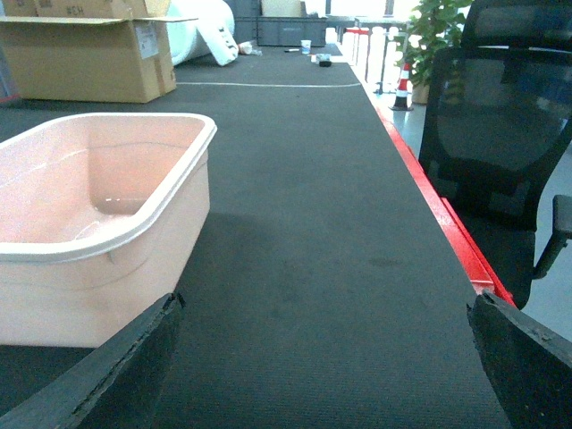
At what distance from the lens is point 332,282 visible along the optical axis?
0.435 meters

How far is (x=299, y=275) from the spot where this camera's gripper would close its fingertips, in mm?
346

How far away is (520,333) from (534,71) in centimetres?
133.9

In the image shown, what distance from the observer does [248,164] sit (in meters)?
0.763

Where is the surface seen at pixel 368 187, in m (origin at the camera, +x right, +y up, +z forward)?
(0.144, 0.067, 0.671)

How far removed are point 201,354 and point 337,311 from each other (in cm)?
14.8

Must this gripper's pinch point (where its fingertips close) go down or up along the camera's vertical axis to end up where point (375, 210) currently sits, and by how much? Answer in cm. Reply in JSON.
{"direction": "up", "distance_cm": 4.4}

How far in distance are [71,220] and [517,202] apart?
51.21 inches

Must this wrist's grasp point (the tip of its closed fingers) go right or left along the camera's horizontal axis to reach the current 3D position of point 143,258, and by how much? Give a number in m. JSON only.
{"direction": "left", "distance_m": 0.134}

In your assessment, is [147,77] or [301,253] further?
[147,77]

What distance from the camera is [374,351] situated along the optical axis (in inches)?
13.85

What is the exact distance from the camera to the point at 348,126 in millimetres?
994

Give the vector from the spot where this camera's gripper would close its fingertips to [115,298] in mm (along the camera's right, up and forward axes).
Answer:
(-154, -40, 194)

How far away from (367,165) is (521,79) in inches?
29.82

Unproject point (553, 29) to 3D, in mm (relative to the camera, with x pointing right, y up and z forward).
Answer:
(779, 577, 1063)

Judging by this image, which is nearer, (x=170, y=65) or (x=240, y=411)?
(x=240, y=411)

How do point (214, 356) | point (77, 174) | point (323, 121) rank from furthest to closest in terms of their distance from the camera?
point (323, 121) → point (77, 174) → point (214, 356)

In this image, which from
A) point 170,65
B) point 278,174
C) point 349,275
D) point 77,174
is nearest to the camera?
point 349,275

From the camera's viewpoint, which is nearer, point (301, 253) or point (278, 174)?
point (301, 253)

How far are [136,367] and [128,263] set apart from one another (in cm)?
22.6

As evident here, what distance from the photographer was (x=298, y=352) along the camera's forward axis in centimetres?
35.1

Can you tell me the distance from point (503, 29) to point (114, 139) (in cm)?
119.2

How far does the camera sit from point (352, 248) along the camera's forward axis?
0.498m

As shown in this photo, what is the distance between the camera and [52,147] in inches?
18.82

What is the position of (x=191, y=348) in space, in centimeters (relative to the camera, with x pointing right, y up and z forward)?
(-9.9, -12.4, 35.4)

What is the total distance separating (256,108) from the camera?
1152 millimetres

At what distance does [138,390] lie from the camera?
8.2 cm
